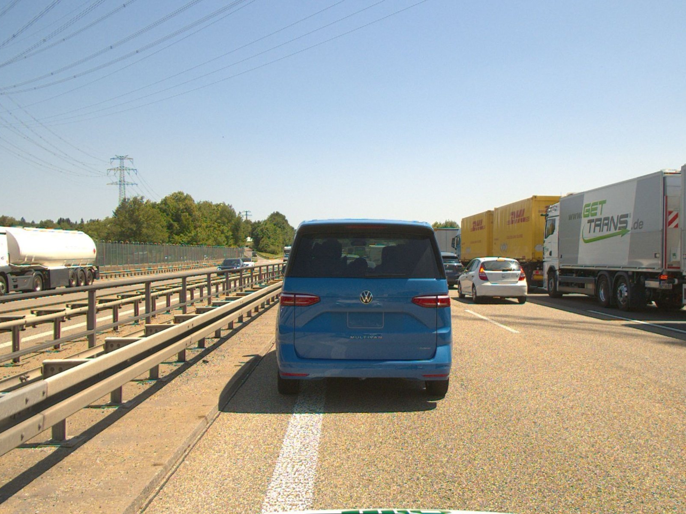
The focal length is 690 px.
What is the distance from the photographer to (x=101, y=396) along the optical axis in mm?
5077

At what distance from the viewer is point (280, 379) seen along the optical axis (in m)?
8.52

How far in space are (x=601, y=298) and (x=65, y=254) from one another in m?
28.8

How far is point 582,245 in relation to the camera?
23270 millimetres

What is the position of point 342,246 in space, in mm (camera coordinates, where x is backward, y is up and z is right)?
(-8275, 117, -3)

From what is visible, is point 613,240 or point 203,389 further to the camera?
point 613,240

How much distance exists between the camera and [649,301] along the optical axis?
19980mm

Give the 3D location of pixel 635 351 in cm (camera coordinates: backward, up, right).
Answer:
(-1118, -148, 477)

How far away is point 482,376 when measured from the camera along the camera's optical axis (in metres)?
8.91

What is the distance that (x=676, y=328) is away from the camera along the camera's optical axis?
14824 mm

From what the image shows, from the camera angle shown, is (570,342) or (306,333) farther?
(570,342)

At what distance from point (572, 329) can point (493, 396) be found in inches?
304

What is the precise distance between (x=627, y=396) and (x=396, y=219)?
3.15 m

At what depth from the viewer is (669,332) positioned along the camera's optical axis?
14.0 m

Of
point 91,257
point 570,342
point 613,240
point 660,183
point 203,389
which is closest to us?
point 203,389

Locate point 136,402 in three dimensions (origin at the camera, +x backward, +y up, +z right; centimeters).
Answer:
(-669, -133, -197)

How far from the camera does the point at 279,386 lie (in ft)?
25.6

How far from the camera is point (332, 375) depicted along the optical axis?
6.87 meters

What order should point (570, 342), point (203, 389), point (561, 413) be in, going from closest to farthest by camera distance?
point (561, 413) → point (203, 389) → point (570, 342)

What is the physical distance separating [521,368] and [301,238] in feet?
13.3

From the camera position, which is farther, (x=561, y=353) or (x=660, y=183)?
(x=660, y=183)

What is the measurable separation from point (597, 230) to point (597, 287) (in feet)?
5.76

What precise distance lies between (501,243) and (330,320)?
97.5 ft
